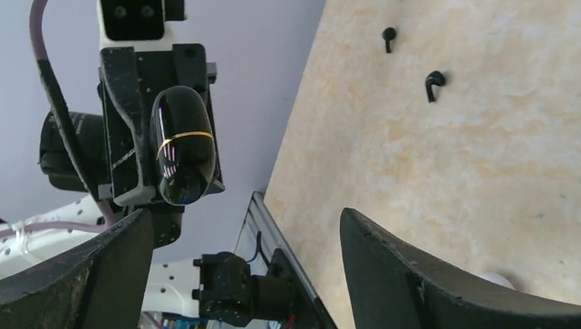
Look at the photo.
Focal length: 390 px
**Question:** Looking at this photo, what's the depth of the spot at pixel 264,295, in m?
**Answer:** 0.548

**Question:** The spot at pixel 246,294 is how far from the camera, in m?
**Answer:** 0.529

**Question:** What's the z-distance of the spot at pixel 573,236 from the camera, in m?
**Answer:** 0.265

**Question:** depth of the spot at pixel 268,42
(Unit: m)
**Answer:** 0.751

**Question:** Given the spot at pixel 363,147 and the spot at pixel 296,153, return the one farther from the camera.
**Answer:** spot at pixel 296,153

